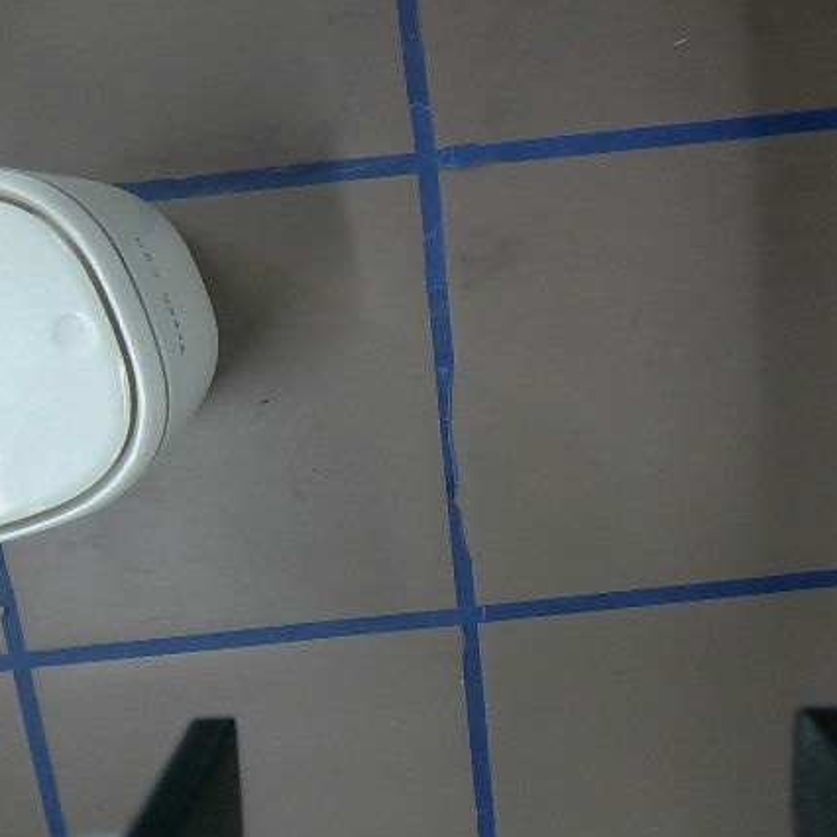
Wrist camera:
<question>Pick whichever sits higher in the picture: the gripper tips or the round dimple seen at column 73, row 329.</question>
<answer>the round dimple seen at column 73, row 329</answer>
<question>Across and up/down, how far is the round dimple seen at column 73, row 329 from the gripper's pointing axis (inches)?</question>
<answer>left: 5.5, up: 2.7</answer>
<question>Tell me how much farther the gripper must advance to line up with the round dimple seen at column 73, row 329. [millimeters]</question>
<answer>162</answer>
